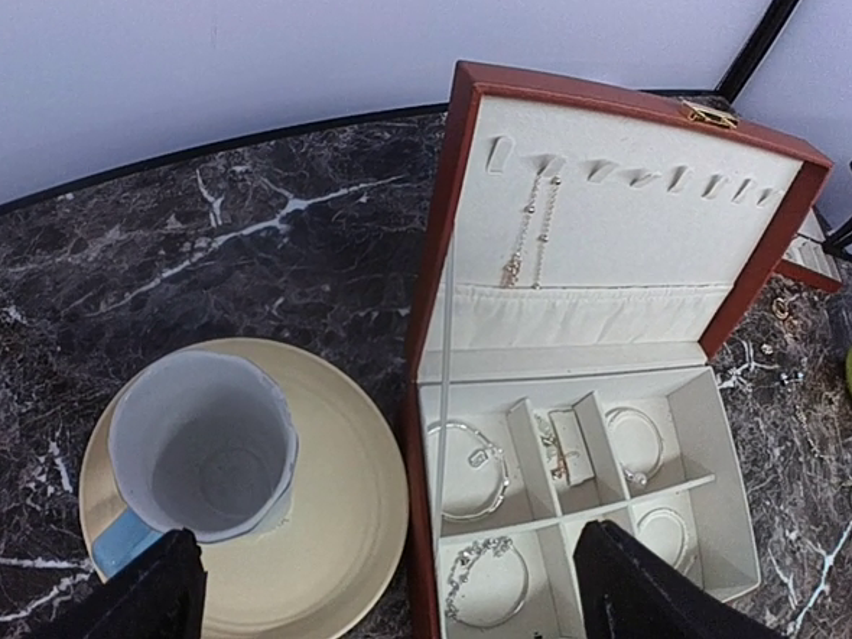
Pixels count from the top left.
Input: Pulling the box at pixel (610,224) to centre it in the picture: is the trailing edge its right or left side?
Output: Right.
Input: If this image were displayed mirrored, would the mug show up on the left or right half?
Output: Right.
Input: Suppose the lens faces south horizontally: is the mug more to the west or east of the image centre?
Output: East.
